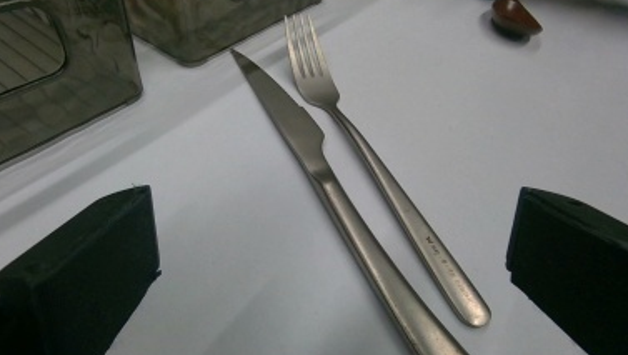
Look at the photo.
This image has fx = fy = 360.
Does the spot at column 447, row 175 lie beyond 12cm of the camera? Reply YES or NO. YES
How far off is the fork at column 380, row 182 from whoever took this picture? The fork at column 380, row 182 sits about 17.8cm away.
i need the depth for the steel knife at column 322, row 175 Maybe 17.5cm.
Please identify which of the spot at column 510, row 24 and the spot at column 343, row 290 is nearest the camera. That's the spot at column 343, row 290.
Can you tell how far the spot at column 367, row 327 is from the camera? It's roughly 13.5cm from the lens.
Are the camera and the spot at column 154, row 20 separated by more than 40cm? Reply YES or NO. NO
Give me the depth of the spot at column 205, row 274. Roughly 13.9cm from the viewpoint.
